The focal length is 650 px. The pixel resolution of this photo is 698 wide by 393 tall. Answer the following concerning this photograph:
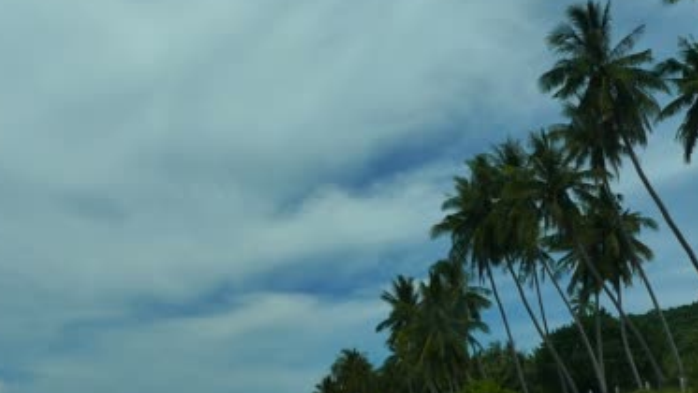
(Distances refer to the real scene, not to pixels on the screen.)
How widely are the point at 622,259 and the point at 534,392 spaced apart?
25.2m

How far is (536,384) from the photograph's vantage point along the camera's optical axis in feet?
212

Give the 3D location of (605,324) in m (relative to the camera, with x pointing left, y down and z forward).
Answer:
(-23.53, 12.04, 62.76)

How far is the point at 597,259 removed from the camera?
138ft

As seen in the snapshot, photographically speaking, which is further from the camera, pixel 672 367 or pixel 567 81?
pixel 672 367

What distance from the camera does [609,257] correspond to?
137 ft

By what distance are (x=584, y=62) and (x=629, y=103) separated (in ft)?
9.43

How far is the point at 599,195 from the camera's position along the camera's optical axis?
38884mm

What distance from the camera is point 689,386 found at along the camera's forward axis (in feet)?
68.9

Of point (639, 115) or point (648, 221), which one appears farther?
point (648, 221)

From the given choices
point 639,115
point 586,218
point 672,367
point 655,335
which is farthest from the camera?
point 655,335

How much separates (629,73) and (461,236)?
16686mm

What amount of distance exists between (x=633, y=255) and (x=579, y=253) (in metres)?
4.34

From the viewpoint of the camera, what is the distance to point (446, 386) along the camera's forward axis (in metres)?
67.8

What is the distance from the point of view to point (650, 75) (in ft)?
107

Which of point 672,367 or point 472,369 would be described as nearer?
point 672,367

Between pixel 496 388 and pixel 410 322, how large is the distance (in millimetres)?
17819

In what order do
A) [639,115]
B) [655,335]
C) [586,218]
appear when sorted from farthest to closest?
[655,335], [586,218], [639,115]

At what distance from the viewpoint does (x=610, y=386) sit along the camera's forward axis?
5995 cm

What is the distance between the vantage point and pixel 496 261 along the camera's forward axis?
142 ft

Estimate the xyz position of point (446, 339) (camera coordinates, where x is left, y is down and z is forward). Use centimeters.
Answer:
(-724, 1092, 4975)

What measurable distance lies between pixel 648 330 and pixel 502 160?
28717mm

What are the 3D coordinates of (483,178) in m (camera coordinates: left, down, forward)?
(-8.78, -1.10, 44.56)
